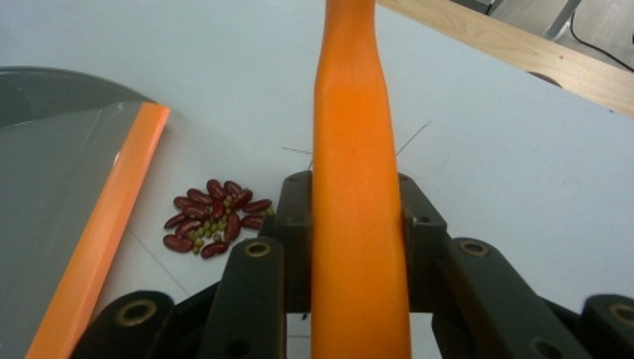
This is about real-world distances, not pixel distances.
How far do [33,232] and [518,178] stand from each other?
0.30 meters

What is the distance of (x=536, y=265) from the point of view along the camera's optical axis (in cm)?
18.1

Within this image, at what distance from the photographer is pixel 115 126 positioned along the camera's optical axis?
227 mm

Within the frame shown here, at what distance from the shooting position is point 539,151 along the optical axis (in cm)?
22.6

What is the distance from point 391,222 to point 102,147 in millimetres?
214

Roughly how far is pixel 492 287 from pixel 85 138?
0.25 m

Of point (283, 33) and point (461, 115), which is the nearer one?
point (461, 115)

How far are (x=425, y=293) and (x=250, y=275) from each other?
0.144ft

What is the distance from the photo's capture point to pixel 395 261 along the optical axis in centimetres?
7.7

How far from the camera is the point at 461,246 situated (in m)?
0.07

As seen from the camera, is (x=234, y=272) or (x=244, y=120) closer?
(x=234, y=272)

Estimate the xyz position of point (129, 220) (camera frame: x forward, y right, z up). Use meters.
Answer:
(0.189, -0.109, -0.024)

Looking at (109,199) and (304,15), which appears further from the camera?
(304,15)

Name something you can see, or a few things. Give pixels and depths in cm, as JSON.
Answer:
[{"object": "lip", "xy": [105, 225], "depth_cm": 17.1}]

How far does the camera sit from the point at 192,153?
0.22 m

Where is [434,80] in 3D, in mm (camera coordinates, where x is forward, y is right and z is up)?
(264, 96, 81)

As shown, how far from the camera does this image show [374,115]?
0.10 meters

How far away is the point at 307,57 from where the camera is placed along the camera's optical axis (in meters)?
0.27
